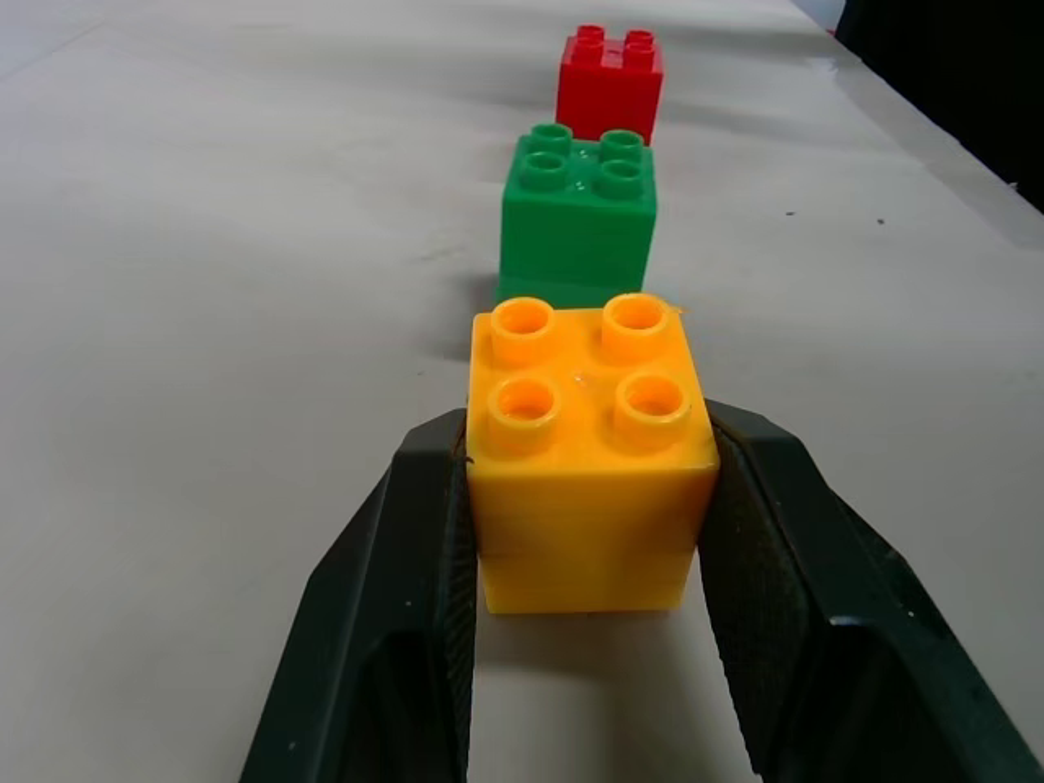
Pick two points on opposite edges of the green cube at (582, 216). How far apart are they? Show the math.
True span ≈ 3.0 cm
Endpoints: (504, 212), (655, 221)
Span in pixels = √((655 − 504)² + (221 − 212)²) = 151 px
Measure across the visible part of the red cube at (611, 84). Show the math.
True span ≈ 2.9 cm
Endpoints: (560, 79), (659, 89)
Span in pixels = √((659 − 560)² + (89 − 79)²) = 100 px
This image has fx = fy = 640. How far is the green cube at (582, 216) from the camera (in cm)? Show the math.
Depth = focal length × true span / span in pixels = 640 × 3.0 / 151 = 12.7 cm
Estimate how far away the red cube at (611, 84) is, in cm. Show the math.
Depth = focal length × true span / span in pixels = 640 × 2.9 / 100 = 18.6 cm
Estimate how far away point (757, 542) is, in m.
0.07
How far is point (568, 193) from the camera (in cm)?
12.7
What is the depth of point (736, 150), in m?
0.23
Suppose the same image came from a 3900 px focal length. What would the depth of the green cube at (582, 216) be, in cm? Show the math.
Depth = focal length × true span / span in pixels = 3900 × 3.0 / 151 = 77.5 cm
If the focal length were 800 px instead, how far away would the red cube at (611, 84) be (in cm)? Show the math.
Depth = focal length × true span / span in pixels = 800 × 2.9 / 100 = 23.2 cm
